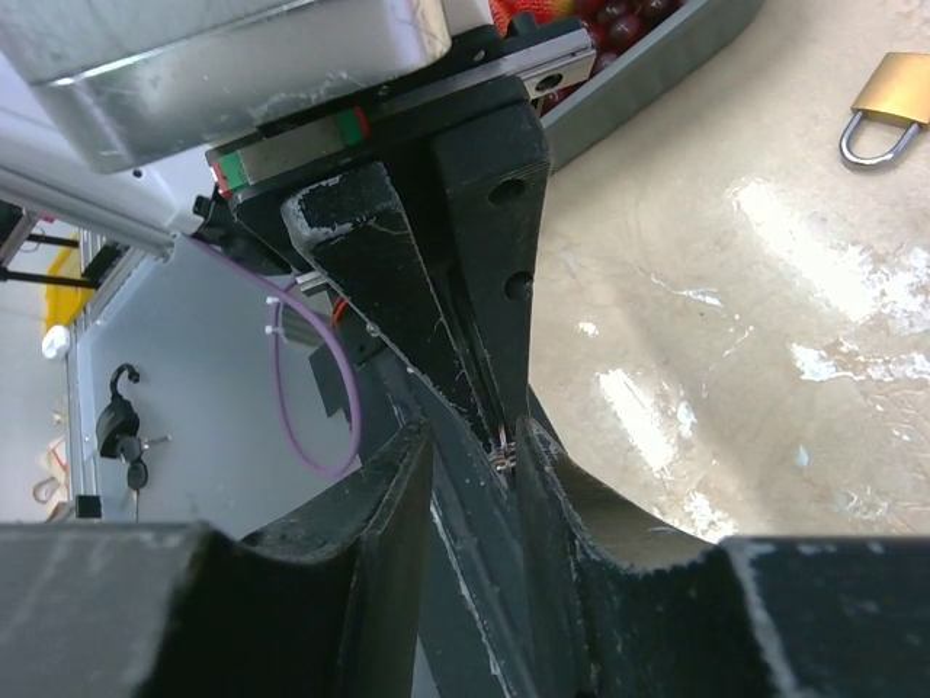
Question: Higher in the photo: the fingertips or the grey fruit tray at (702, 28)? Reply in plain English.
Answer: In the photo, the grey fruit tray at (702, 28) appears higher than the fingertips.

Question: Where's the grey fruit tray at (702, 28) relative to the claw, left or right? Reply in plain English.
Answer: Compared with the jaws, the grey fruit tray is off to the right.

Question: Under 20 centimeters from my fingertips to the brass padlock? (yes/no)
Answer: No.

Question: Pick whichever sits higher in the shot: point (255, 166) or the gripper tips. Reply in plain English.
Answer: In the shot, point (255, 166) appears higher than the gripper tips.

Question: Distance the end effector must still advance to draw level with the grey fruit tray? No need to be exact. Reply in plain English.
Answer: Counting only the direction the gripper points, the grey fruit tray is ahead of the jaw tips by 27 centimeters.

